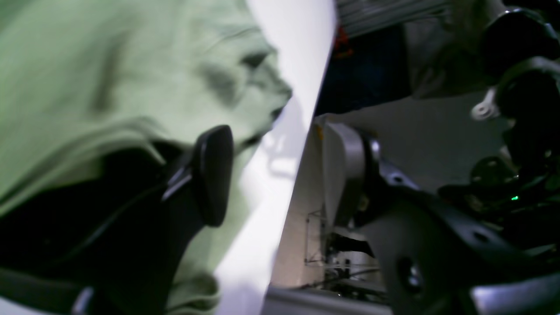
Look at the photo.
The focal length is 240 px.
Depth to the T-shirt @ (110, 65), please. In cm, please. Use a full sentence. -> The picture puts the T-shirt @ (110, 65) at a depth of 11.5 centimetres.
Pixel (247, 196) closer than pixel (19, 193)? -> Nope.
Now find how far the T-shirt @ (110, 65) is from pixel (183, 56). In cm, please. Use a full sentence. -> Going straight from pixel (183, 56) to the T-shirt @ (110, 65) covers 5.0 centimetres.
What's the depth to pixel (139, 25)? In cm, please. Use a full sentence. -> Measured from the camera, pixel (139, 25) is 12.8 centimetres away.
